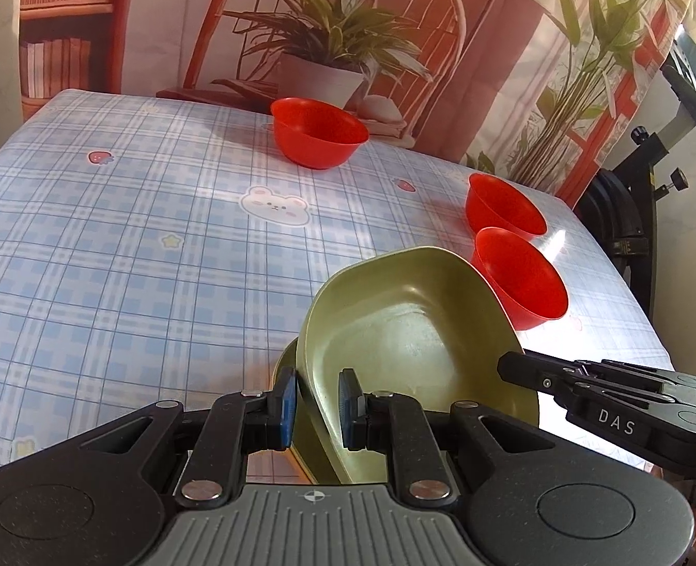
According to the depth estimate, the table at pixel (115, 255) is 25.2 cm from the camera.
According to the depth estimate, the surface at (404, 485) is 6.2 cm from the camera.
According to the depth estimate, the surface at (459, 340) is 22.5 cm from the camera.
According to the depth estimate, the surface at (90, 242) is 25.0 cm from the camera.
